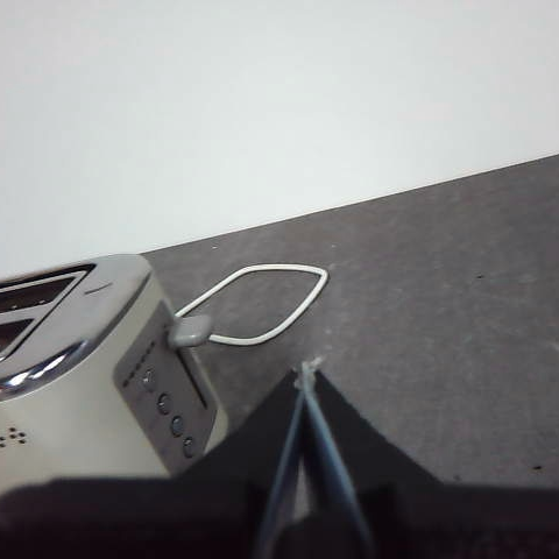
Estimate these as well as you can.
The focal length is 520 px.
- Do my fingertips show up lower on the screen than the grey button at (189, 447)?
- No.
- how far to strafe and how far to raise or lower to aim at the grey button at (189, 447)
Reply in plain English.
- Slide 3.4 inches to the left and 6.7 inches down.
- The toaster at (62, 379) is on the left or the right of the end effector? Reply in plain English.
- From what I can see, left.
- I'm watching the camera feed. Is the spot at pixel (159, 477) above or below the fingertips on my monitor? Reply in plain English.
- The spot at pixel (159, 477) appears below the fingertips in the photo.
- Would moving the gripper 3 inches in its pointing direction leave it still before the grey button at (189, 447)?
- Yes.
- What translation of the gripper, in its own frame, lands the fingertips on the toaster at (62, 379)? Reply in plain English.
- Measured from the fingertips in the gripper frame, the toaster at (62, 379) lies 5.3 inches to the left, 3.2 inches down and 5.2 inches forward.
